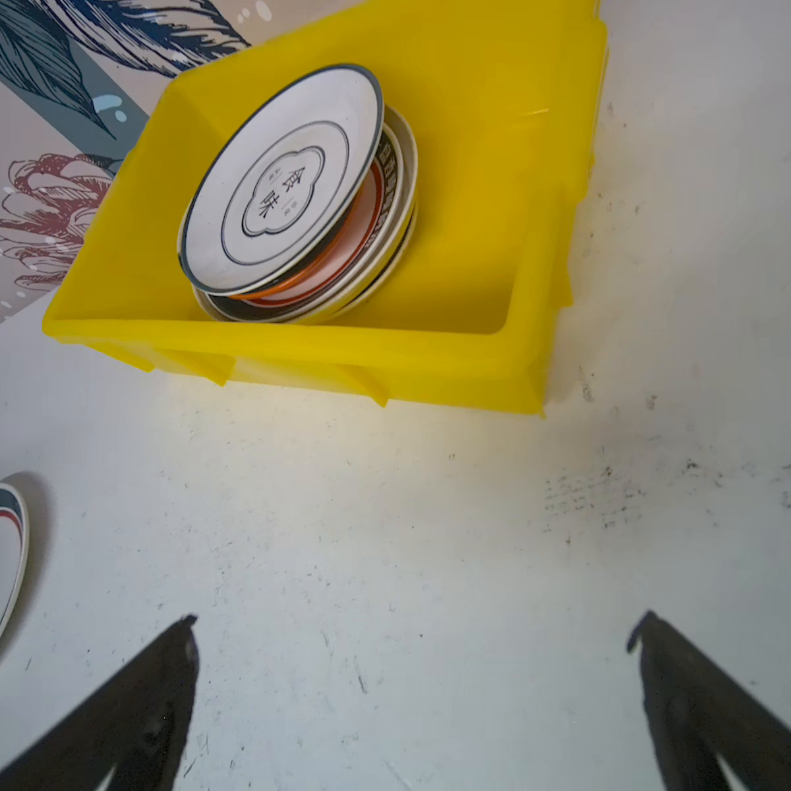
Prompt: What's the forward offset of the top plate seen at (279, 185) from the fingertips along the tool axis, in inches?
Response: 11.3 in

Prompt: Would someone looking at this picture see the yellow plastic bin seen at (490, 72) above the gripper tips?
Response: yes

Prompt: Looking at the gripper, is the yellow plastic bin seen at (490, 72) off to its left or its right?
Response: right

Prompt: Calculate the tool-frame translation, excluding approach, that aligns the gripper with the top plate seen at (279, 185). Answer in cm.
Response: left by 9.8 cm and up by 6.6 cm

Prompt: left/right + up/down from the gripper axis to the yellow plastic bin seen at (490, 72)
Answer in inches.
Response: right by 2.1 in and up by 5.2 in

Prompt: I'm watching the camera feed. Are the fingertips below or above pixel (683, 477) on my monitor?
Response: below

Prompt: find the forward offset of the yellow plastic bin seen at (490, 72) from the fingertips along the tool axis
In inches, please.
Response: 12.0 in

